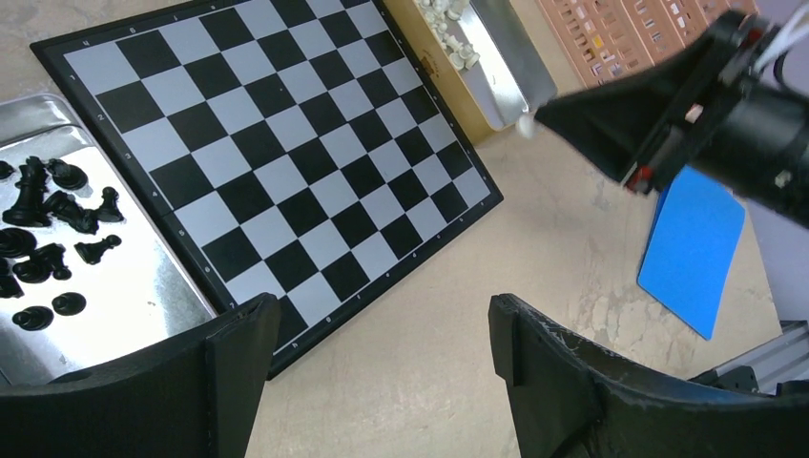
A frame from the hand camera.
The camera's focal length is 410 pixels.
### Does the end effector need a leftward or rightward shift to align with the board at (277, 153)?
Left

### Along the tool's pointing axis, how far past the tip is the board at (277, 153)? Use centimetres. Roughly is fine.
19 cm

